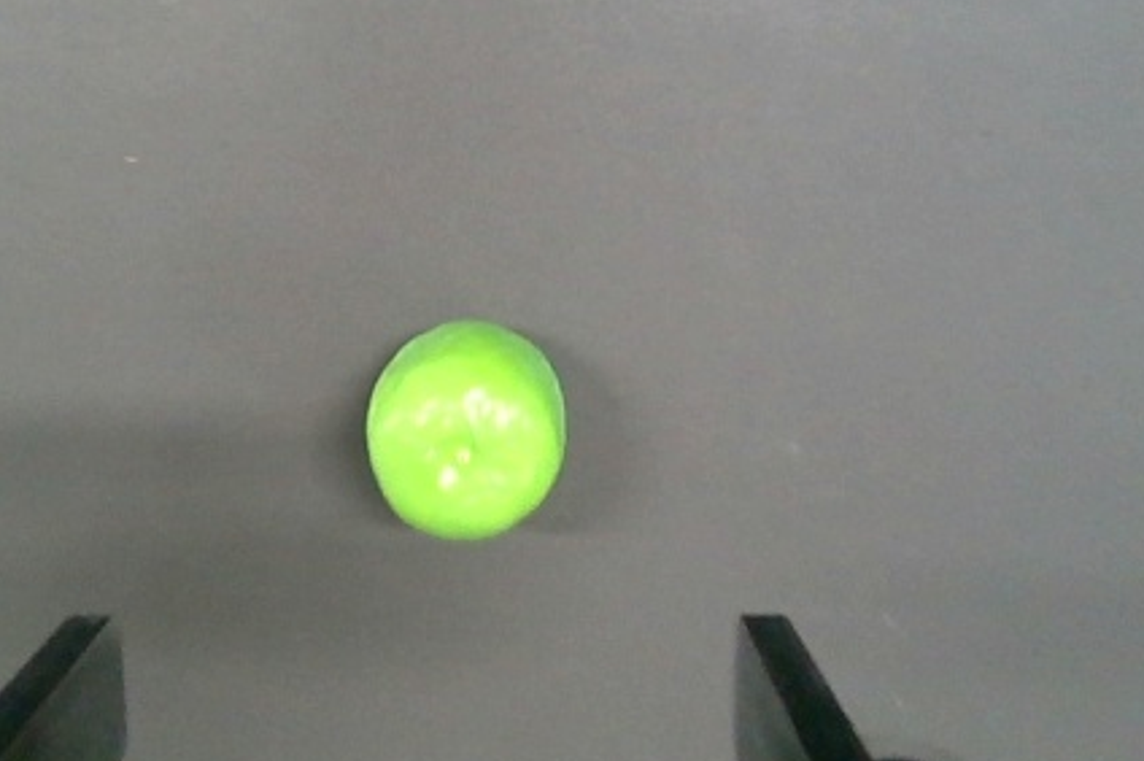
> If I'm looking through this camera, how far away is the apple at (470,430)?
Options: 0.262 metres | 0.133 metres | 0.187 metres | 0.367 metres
0.367 metres
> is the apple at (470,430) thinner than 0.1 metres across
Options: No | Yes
Yes
